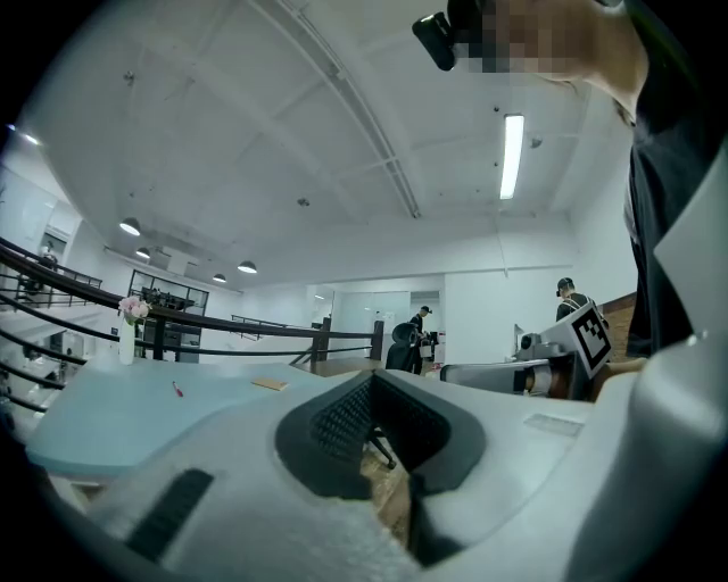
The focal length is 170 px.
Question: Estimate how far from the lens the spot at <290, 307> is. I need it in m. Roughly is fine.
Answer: Roughly 4.80 m from the viewpoint.

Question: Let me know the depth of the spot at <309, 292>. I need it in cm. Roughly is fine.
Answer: Close to 475 cm.

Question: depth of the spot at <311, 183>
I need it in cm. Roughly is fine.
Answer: Estimated at 288 cm.

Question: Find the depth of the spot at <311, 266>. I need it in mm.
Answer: Somewhere near 4405 mm.

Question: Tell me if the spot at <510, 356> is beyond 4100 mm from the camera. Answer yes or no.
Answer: no

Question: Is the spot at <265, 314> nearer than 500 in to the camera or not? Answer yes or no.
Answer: yes

